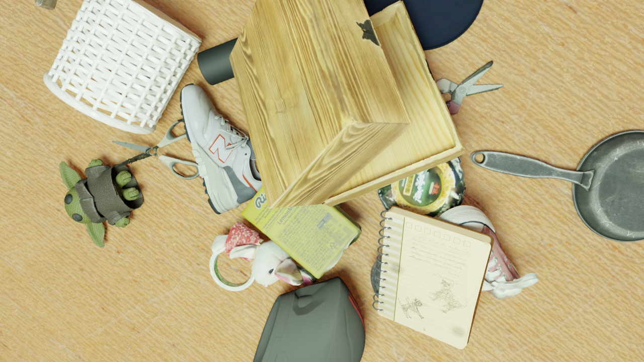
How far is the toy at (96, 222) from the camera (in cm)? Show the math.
Edge pixels: (99, 159), (99, 247)
Real size ≈ 16.8 cm
Size in pixels = 247 - 159 = 88 px
Focal length ≈ 460 px
Distance from the camera = focal length × real size / size in pixels = 460 × 16.8 / 88 = 87.8 cm
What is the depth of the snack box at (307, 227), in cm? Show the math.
Edge pixels: (259, 189), (340, 258)
Real size ≈ 18.1 cm
Size in pixels = √((340 - 259)² + (258 - 189)²) = 106 px
Distance from the camera = focal length × real size / size in pixels = 460 × 18.1 / 106 = 78.5 cm
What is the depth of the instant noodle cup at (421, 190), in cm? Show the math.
Edge pixels: (385, 209), (464, 178)
Real size ≈ 14.1 cm
Size in pixels = √((464 - 385)² + (209 - 178)²) = 85 px
Distance from the camera = focal length × real size / size in pixels = 460 × 14.1 / 85 = 76.3 cm
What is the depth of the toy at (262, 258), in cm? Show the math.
Edge pixels: (219, 235), (300, 285)
Real size ≈ 17.0 cm
Size in pixels = √((300 - 219)² + (285 - 235)²) = 95 px
Distance from the camera = focal length × real size / size in pixels = 460 × 17.0 / 95 = 82.3 cm
